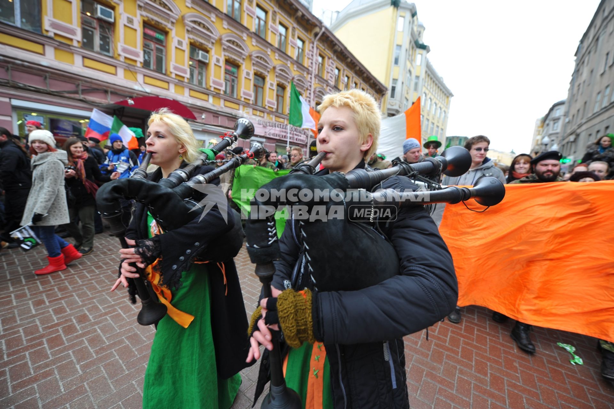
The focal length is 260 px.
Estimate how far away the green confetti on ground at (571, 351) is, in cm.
312.5
